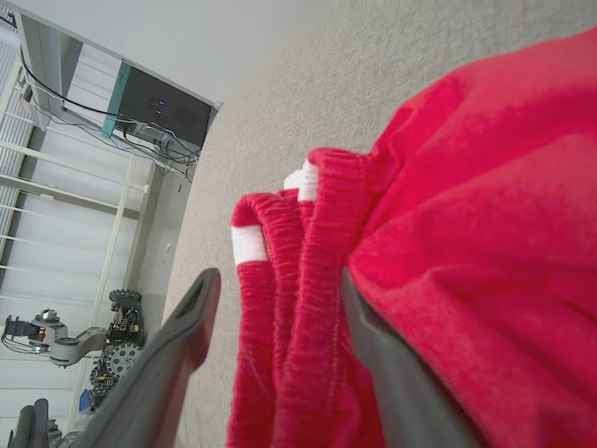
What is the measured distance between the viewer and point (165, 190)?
2.208 metres

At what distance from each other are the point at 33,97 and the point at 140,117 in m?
0.420

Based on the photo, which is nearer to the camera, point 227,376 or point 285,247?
point 285,247

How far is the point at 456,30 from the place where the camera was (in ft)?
0.521

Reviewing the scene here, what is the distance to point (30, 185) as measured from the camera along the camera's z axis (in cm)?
190.8

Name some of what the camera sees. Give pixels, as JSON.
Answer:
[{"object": "garment", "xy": [502, 217]}]

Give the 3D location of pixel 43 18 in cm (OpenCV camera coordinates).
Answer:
(-57.8, -46.9, 66.0)

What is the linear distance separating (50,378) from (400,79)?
284.2cm

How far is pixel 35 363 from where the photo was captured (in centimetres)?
191.5

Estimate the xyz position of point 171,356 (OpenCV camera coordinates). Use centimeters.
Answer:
(-3.1, 3.2, 6.9)

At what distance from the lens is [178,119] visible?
156.0 centimetres

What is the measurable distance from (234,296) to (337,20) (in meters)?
0.250

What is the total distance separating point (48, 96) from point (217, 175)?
130.3 centimetres

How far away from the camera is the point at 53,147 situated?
1.992m

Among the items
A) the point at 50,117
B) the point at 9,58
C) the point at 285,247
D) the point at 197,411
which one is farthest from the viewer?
the point at 9,58

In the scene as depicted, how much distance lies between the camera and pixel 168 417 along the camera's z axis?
0.061 metres

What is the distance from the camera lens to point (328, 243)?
0.329ft

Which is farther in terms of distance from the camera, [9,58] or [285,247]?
[9,58]
